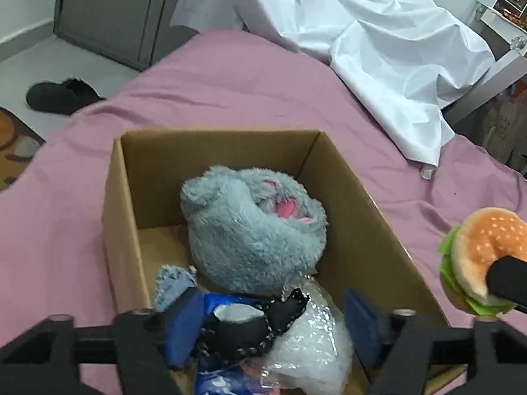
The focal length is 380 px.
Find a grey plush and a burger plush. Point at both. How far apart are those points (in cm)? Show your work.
Grey plush: at (248, 249), depth ≈ 23.0 cm
Burger plush: at (493, 233), depth ≈ 15.6 cm
Offset across the image ≈ 11.8 cm
Depth offset = 23.0 - 15.6 = 7.4 cm
Straight-line distance = √(offset across the image² + depth offset²) = √(11.8² + 7.4²) = 13.9 cm
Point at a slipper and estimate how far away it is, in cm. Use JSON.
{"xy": [67, 97], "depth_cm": 95.3}
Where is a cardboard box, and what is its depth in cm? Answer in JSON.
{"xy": [152, 161], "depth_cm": 24.0}
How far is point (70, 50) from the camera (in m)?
1.210
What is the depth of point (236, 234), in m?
0.233
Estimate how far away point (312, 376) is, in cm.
19.7
